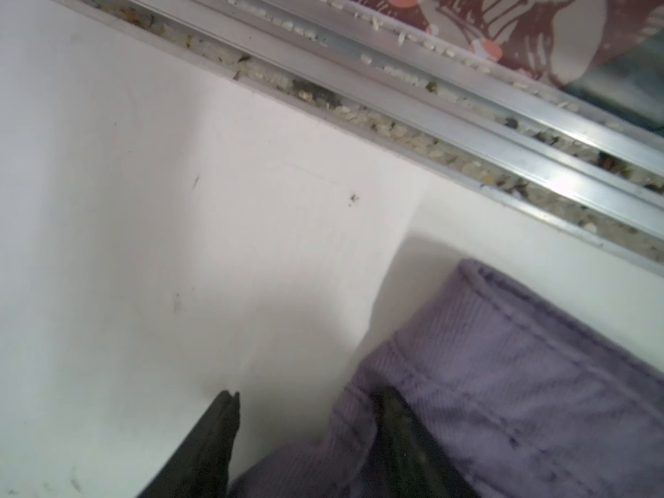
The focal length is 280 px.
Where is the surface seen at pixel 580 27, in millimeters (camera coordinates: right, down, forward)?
(93, -78, 114)

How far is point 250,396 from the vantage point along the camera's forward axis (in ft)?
0.33

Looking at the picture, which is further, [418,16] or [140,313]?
[418,16]

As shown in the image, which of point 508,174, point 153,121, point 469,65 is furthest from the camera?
point 469,65

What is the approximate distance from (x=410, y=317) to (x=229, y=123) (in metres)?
0.09

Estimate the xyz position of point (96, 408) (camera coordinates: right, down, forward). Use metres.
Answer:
(-0.089, 0.056, 0.097)

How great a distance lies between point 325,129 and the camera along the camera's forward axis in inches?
3.85

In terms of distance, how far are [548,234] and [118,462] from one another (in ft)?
0.57

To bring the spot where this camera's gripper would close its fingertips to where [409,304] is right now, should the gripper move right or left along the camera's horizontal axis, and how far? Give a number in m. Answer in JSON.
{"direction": "right", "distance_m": 0.035}

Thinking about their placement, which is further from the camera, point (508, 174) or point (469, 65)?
point (469, 65)

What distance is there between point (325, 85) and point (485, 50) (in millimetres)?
83

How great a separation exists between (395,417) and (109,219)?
0.12 meters

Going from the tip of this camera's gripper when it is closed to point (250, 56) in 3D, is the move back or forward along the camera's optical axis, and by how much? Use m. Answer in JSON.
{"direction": "forward", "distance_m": 0.022}

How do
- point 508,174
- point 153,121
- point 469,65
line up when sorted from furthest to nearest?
point 469,65
point 508,174
point 153,121

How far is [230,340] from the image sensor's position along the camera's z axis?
0.10 m

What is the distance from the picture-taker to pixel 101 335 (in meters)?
0.10

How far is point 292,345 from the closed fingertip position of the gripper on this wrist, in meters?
0.02

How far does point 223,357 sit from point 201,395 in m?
0.02

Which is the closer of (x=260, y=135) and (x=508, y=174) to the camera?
(x=260, y=135)

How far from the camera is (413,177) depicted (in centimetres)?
10.0

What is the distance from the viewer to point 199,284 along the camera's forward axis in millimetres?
98

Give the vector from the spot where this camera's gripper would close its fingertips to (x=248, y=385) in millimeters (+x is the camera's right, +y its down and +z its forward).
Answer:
(-22, -4, 4)

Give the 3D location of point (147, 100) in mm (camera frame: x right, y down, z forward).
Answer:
(-67, -50, 95)

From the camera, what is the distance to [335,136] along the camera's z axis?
98 mm

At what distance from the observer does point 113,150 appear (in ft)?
0.31

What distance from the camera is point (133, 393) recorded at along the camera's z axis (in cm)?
9.8

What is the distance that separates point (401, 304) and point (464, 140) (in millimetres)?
71
